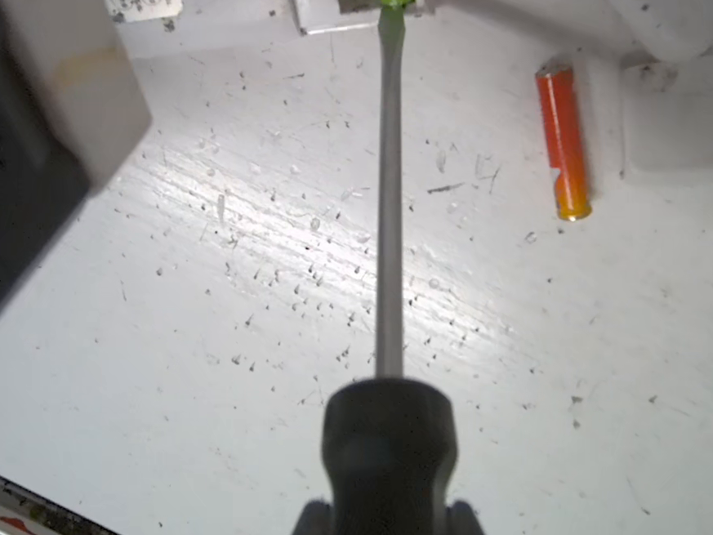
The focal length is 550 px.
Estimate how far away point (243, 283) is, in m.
0.199
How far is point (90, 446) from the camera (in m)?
0.237
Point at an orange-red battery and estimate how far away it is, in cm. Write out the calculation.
Pixel: (563, 140)
Opposite edges: (552, 60), (578, 220)
Apparent size = √((578 - 552)² + (220 - 60)²) = 162 px
Real size ≈ 4.4 cm
Distance from the camera = focal length · real size / apparent size = 550 · 4.4 / 162 = 14.9 cm
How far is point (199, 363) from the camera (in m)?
0.213
